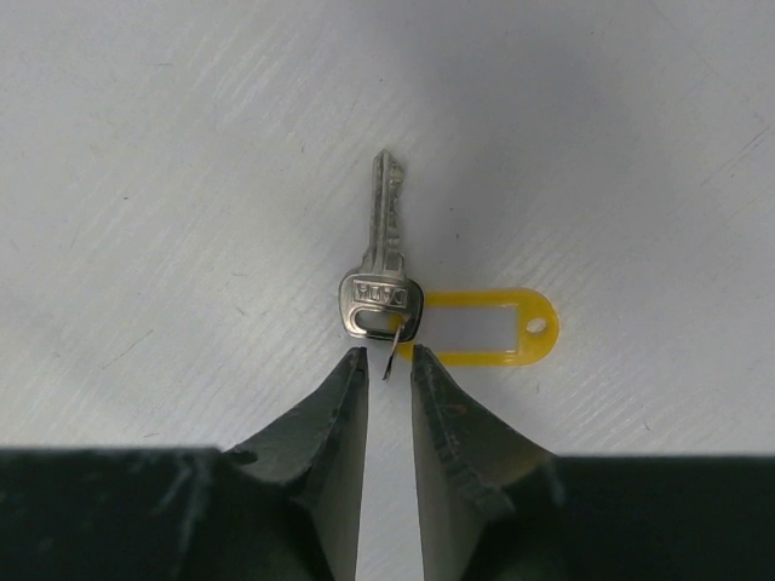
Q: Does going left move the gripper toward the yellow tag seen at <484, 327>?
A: no
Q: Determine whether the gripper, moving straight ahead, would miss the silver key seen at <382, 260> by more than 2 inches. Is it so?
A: no
